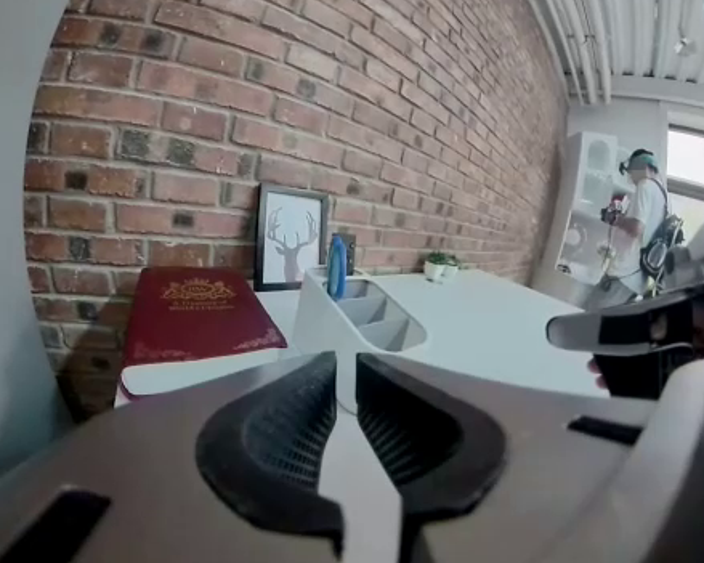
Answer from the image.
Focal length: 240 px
Say the depth of the spot at pixel (x=459, y=246).
1. 17.8in
2. 38.3in
Answer: 2
Looking at this photo, what's the depth of the spot at pixel (x=350, y=419)?
1. 3.2in
2. 5.5in
3. 15.6in
4. 9.2in
Answer: 4
What depth would a depth sensor at the camera report for the spot at pixel (x=206, y=239)?
1. 130.2in
2. 64.5in
3. 15.9in
4. 32.0in
Answer: 3
Which is nearer to us in this shot, the spot at pixel (x=226, y=299) or the spot at pixel (x=335, y=109)?
1. the spot at pixel (x=335, y=109)
2. the spot at pixel (x=226, y=299)
Answer: 2
What depth does the camera see the spot at pixel (x=512, y=100) at?
1. 54.7in
2. 34.7in
Answer: 2
